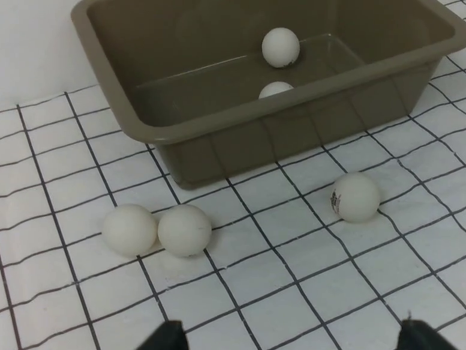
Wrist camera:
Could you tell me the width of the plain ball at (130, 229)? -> 4.0 cm
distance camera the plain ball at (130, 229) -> 40.7 cm
